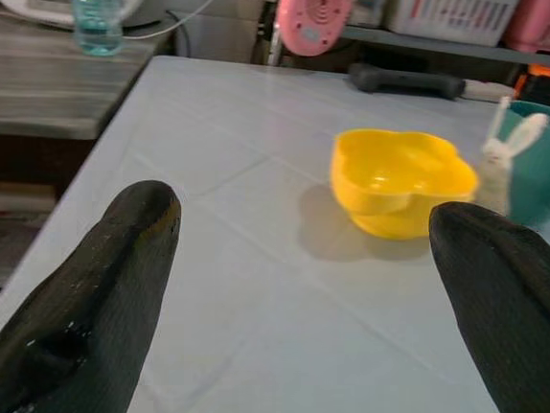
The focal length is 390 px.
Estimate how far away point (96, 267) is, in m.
0.063
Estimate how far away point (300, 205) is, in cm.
32.2
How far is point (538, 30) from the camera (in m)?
0.740
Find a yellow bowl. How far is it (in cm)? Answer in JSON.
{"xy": [392, 176], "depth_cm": 34.4}
